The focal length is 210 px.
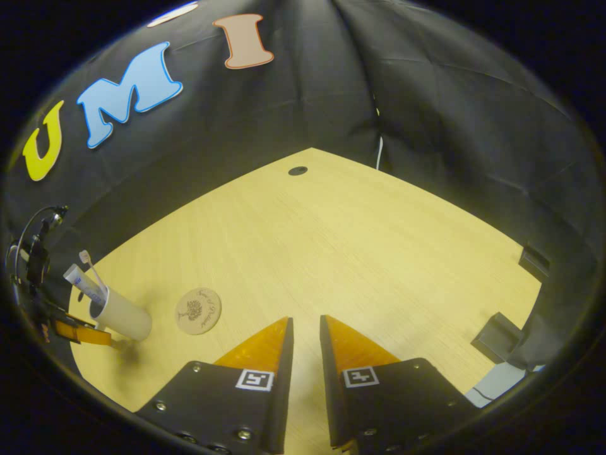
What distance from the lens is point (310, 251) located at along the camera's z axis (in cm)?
32.6

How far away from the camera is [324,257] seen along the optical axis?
1.017ft

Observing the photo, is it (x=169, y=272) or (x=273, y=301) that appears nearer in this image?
(x=273, y=301)

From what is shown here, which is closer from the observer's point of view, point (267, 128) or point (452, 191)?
point (452, 191)

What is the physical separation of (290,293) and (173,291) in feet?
0.756

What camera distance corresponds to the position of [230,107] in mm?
467

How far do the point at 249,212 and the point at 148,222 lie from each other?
0.399m

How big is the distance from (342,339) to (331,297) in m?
0.157

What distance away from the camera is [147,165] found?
43.1 centimetres

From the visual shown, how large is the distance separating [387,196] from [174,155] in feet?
1.875

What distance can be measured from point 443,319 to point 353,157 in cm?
68.1

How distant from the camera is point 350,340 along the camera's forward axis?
10.1 cm

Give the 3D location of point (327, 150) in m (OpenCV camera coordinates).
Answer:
(0.091, -0.320, 0.694)

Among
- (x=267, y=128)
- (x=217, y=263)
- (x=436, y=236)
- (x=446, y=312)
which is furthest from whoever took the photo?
(x=267, y=128)

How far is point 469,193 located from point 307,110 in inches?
23.05

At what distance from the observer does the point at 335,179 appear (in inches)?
19.05

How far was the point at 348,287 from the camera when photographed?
0.261 metres

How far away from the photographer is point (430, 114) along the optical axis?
1.283ft

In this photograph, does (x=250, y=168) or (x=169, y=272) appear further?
(x=250, y=168)

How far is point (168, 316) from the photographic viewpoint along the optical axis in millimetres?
264

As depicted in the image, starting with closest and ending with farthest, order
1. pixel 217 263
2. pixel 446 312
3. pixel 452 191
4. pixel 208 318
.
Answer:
1. pixel 446 312
2. pixel 208 318
3. pixel 217 263
4. pixel 452 191

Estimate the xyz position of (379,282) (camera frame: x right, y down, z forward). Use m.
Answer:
(0.103, 0.085, 0.253)

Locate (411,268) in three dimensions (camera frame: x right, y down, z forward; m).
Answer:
(0.154, 0.066, 0.255)
